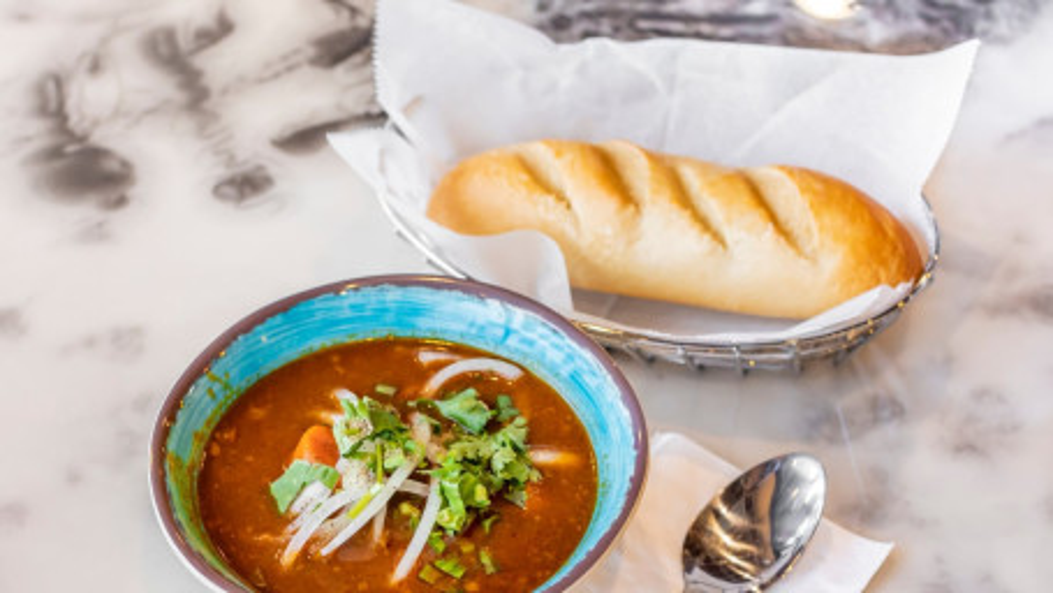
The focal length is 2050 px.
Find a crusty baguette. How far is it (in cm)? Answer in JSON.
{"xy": [683, 225], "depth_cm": 87.3}
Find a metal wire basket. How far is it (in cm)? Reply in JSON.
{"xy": [704, 346], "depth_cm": 81.0}
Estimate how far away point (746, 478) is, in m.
0.784
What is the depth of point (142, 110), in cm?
99.3
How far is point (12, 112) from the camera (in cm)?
99.3
